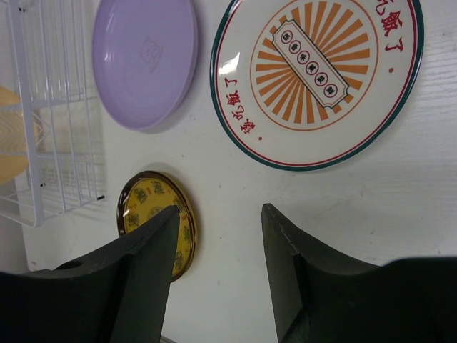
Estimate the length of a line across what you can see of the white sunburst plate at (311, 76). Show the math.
Physical span ≈ 17.4 cm
Edges: (211, 85), (413, 85)
Apparent span = 413 − 211 = 202 px
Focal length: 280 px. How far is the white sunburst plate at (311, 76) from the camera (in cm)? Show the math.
Distance = focal length × physical span ÷ apparent span = 280 × 17.4 ÷ 202 = 24.1 cm
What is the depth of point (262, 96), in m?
0.27
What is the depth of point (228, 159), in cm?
31.6
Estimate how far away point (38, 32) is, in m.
0.53
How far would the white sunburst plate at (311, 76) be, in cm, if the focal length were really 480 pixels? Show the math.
Distance = focal length × physical span ÷ apparent span = 480 × 17.4 ÷ 202 = 41.3 cm
